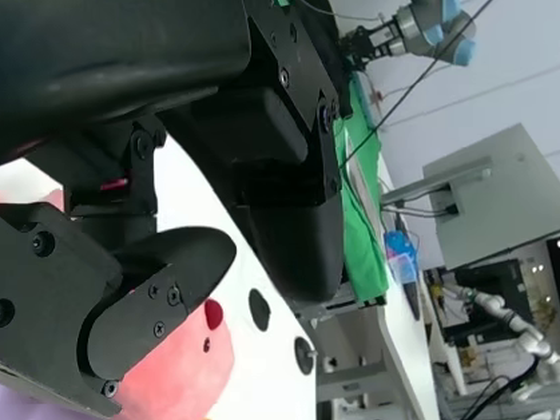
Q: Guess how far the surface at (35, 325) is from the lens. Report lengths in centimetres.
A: ~8.6 centimetres
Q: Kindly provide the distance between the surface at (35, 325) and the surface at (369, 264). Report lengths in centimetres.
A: ~99.3 centimetres
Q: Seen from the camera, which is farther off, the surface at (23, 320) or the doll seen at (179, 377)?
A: The doll seen at (179, 377)
